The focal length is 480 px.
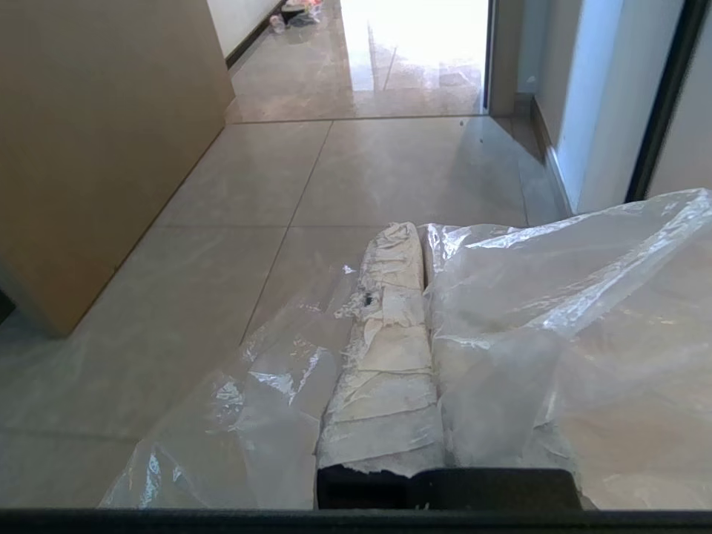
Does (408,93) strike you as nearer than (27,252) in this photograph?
No

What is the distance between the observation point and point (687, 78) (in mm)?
814

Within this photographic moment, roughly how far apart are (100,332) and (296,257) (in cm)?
45.8

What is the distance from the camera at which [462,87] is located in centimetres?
180.1

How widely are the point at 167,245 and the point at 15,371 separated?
43.5 centimetres

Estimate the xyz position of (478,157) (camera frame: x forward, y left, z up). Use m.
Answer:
(1.420, -0.364, 0.327)

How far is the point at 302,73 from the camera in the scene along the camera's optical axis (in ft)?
6.862

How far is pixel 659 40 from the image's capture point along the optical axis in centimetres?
81.6

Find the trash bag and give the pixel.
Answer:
(628, 311)

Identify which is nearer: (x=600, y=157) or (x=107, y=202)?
(x=600, y=157)

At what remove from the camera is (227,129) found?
1.762 meters

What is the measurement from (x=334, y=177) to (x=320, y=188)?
6.9 cm

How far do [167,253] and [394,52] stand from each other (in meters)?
1.453

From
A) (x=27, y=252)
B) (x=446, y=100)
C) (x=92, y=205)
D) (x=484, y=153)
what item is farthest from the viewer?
(x=446, y=100)

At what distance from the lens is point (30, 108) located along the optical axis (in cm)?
97.1

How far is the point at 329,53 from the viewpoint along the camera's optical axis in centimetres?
225.1

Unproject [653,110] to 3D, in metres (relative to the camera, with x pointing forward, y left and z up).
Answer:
(0.887, -0.567, 0.298)

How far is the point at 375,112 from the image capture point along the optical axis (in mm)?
1721
